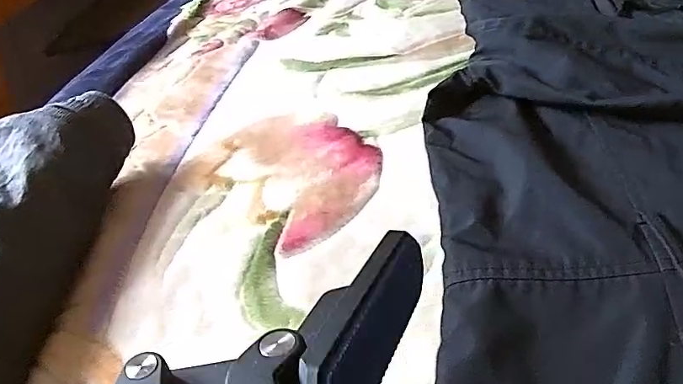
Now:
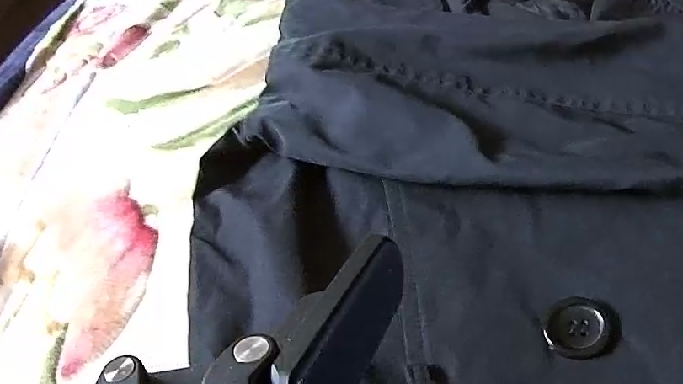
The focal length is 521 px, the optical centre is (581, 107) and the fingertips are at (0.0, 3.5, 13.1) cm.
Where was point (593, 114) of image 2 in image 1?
out of view
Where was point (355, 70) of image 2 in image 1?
[557, 42]
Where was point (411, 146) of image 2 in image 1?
[608, 92]
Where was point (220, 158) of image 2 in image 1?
[445, 95]
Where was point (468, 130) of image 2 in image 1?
[649, 84]
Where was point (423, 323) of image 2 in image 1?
[641, 190]
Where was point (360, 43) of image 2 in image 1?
[558, 24]
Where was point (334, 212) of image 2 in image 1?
[551, 135]
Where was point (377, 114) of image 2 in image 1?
[581, 69]
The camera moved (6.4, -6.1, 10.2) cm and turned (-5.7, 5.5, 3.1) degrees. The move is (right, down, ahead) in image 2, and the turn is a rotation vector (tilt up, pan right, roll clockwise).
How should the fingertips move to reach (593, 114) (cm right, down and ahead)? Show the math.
Match in image 1: out of view, so can't triangulate
Depth ≈ 27.2 cm
Right of the camera = (x - centre x) · depth / focal length = (593 - 581) · 27.2 / 521 = 0.6 cm
Down from the camera = (y - centre y) · depth / focal length = (114 - 107) · 27.2 / 521 = 0.4 cm
Offset = (right, down, depth) - fingertips = (0.6, 0.4, 27.2) - (0.0, 3.5, 13.1) = (0.6, -3.1, 14.1) cm
Would closing now pinch that exact spot? no
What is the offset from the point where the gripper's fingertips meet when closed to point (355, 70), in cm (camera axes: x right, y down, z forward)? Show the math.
Match in image 1: (557, 42)
Lens distortion: too large to triangulate
Depth ≈ 26.1 cm
Right of the camera ≈ -12.1 cm
Down from the camera ≈ -2.0 cm
Offset = (right, down, depth) - fingertips = (-12.1, -2.0, 26.1) - (0.0, 3.5, 13.1) = (-12.1, -5.5, 13.0) cm
Would closing now pinch that exact spot? no
